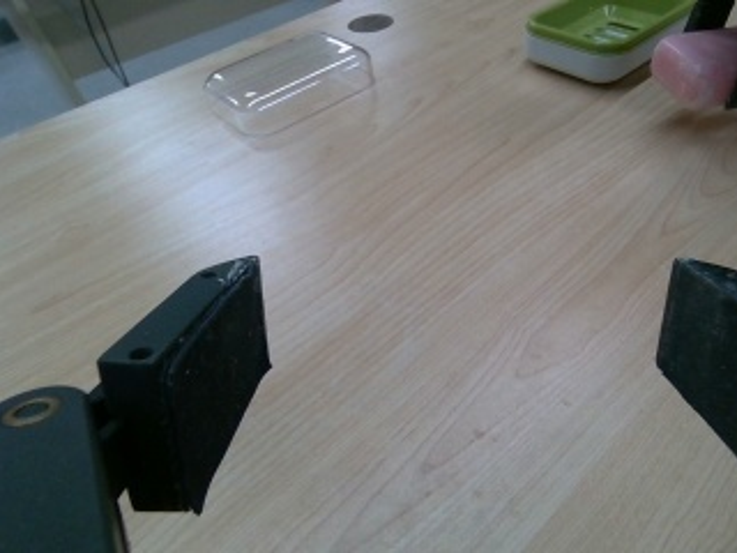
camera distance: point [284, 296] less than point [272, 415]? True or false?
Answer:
false
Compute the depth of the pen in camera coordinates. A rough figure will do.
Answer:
pen not visible
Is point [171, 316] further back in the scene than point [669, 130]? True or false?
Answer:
false
